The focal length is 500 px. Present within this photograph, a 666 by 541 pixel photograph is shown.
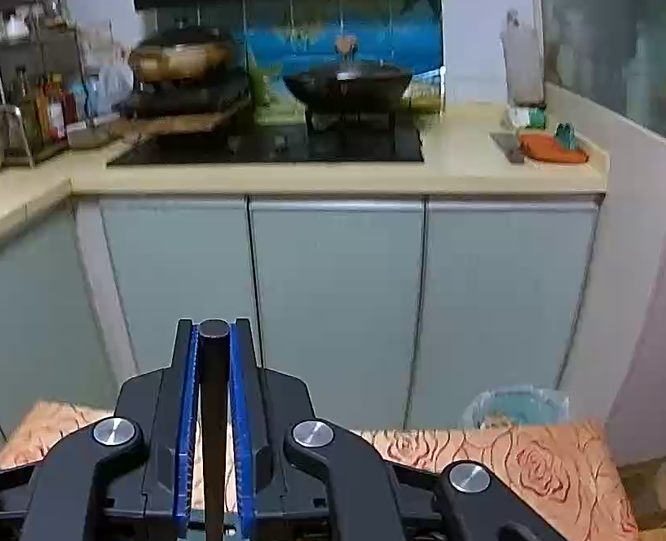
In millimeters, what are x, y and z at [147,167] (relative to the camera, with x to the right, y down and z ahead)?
(-418, -233, 1065)

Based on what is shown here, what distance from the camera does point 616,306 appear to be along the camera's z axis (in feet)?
2.820

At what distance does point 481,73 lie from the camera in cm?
135.6

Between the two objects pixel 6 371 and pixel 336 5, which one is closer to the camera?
pixel 6 371

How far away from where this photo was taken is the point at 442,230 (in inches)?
39.33

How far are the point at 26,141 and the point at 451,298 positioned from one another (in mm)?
1117

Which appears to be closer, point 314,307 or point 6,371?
point 6,371

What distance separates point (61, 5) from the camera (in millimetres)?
1245

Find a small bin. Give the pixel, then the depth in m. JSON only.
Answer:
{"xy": [515, 409], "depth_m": 1.112}

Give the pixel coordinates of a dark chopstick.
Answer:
[213,503]

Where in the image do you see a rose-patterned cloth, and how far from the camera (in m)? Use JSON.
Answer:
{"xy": [528, 470], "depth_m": 0.450}

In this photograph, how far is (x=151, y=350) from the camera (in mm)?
1252

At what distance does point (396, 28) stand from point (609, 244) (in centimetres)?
84.2

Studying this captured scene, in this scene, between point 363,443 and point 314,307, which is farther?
point 314,307

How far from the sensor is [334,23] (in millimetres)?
1325

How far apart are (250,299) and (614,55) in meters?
0.947

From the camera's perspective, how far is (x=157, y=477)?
0.070 m

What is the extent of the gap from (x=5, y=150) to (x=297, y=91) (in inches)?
32.00

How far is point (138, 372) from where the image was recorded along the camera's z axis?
4.238 ft

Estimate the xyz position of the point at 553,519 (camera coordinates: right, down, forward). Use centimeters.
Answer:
(21.6, 23.0, 39.4)
